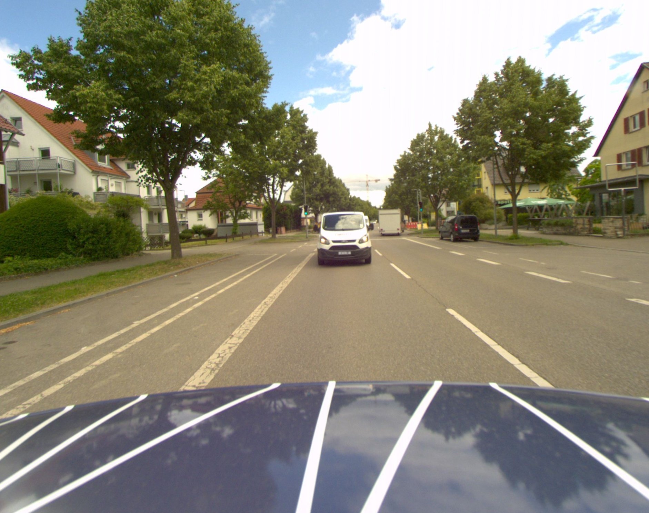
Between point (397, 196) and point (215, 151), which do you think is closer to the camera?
point (215, 151)

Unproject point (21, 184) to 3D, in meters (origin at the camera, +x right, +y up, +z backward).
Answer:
(-24.91, 6.03, -26.04)

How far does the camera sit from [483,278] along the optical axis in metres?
8.70

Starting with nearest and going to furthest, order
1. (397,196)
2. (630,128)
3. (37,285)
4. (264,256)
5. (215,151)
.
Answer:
(37,285)
(215,151)
(264,256)
(630,128)
(397,196)

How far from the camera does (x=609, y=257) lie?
11629 mm

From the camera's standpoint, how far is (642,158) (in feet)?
71.4

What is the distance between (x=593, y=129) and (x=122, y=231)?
77.0ft

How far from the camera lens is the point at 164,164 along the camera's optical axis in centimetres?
1155

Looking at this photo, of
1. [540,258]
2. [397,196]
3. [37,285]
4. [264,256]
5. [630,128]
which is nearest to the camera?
[37,285]

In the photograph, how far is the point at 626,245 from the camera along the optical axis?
1414cm

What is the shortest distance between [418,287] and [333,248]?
370cm

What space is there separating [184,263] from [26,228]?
18.2 feet

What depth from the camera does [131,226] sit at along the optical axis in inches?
566

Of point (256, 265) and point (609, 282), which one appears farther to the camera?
point (256, 265)

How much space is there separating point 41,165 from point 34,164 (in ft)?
1.85

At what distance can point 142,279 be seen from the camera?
979cm

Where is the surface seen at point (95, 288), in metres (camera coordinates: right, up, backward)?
(-5.95, -0.80, -8.48)

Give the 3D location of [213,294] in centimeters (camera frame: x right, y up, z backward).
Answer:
(-277, -90, -808)

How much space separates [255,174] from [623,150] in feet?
96.4

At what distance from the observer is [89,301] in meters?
7.37

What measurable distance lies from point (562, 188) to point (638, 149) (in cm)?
1602

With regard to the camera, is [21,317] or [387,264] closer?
[21,317]

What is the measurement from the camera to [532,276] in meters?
8.75
